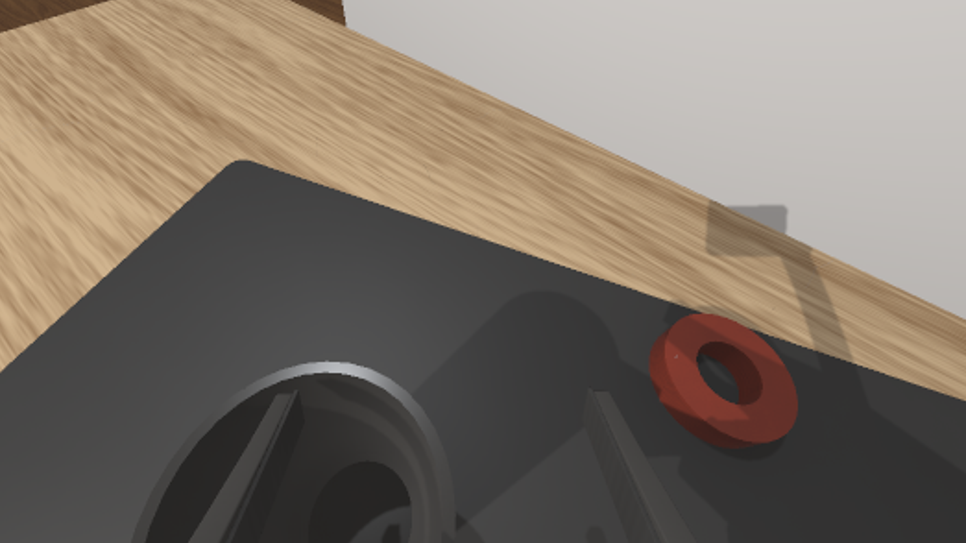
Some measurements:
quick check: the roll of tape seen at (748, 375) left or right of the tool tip Looks like right.
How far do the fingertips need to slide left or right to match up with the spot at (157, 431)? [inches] Just about 6 inches left.
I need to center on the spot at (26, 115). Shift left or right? I'm going with left.
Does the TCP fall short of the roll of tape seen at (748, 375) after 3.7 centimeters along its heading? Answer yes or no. Yes.
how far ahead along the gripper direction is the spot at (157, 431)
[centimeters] The spot at (157, 431) is 6 centimeters ahead.
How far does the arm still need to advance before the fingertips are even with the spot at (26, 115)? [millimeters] Roughly 260 millimeters.
